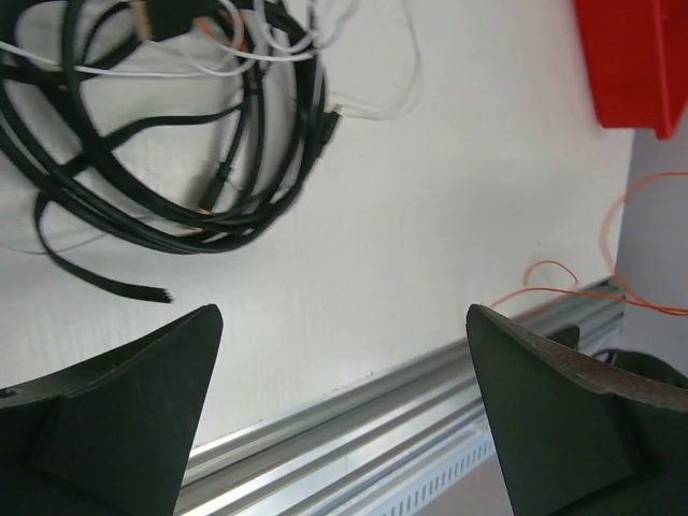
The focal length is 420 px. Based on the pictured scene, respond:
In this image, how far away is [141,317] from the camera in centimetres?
22.2

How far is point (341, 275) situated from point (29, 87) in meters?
0.201

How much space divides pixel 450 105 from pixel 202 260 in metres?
0.241

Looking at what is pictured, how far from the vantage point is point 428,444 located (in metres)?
0.412

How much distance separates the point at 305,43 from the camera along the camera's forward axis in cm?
23.0

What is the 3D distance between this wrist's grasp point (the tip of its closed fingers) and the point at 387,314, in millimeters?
199

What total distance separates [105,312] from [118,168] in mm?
73

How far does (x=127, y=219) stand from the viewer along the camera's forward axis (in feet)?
0.615

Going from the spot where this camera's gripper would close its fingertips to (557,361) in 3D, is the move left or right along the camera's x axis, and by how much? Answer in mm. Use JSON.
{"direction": "right", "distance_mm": 47}

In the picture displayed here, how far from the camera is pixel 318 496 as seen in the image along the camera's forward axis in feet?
1.074

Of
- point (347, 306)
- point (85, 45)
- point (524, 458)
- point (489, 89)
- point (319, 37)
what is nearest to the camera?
point (524, 458)

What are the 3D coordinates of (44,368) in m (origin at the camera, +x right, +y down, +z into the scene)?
(-0.143, 0.049, 0.198)

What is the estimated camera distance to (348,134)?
28.9cm

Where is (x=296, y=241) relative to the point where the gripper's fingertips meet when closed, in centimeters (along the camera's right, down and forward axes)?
(-3.1, -3.2, 12.7)

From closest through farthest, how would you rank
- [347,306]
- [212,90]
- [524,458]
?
[524,458]
[212,90]
[347,306]

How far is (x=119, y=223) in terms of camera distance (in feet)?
0.612

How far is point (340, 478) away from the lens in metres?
0.340

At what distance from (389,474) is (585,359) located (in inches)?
13.08

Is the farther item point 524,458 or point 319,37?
point 319,37

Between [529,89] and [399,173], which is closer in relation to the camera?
[399,173]

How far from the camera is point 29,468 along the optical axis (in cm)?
6.2

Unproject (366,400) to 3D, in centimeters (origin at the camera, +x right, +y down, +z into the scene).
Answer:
(1.6, 11.3, 35.1)

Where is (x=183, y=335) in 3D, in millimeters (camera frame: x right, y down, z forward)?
(-45, 20, 117)

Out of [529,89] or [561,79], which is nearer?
[529,89]

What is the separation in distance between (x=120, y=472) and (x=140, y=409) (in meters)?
0.013

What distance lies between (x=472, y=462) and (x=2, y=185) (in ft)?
1.609

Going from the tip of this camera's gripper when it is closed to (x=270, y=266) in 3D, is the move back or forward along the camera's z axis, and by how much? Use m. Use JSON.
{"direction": "forward", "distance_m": 0.118}
